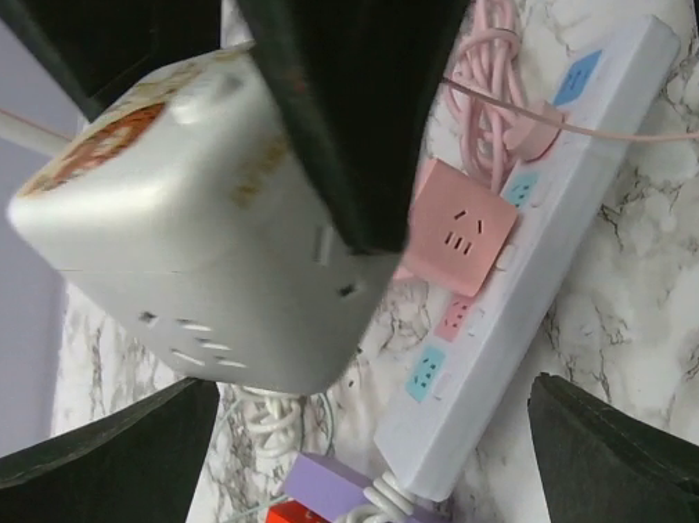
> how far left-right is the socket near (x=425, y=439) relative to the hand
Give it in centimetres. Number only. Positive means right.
2.3
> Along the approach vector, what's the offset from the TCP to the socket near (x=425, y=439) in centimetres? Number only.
6.5
